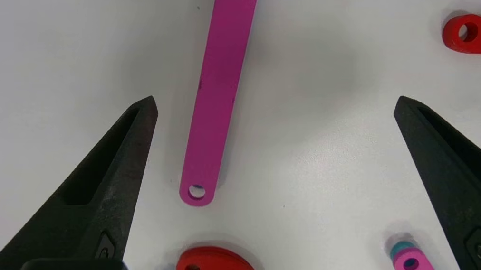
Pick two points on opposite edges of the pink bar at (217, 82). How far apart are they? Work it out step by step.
True size ≈ 1.9 cm
Endpoints: (199, 79), (237, 86)
Apparent size = sqrt((237 - 199)^2 + (86 - 79)^2) = 39 px
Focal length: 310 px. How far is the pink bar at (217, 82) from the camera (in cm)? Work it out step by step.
Depth = focal length * true size / apparent size = 310 * 1.9 / 39 = 15.1 cm
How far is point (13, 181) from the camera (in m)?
0.183
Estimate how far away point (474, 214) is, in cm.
7.7
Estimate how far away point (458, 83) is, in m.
0.170
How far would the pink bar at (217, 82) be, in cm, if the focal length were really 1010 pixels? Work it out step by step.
Depth = focal length * true size / apparent size = 1010 * 1.9 / 39 = 49.2 cm
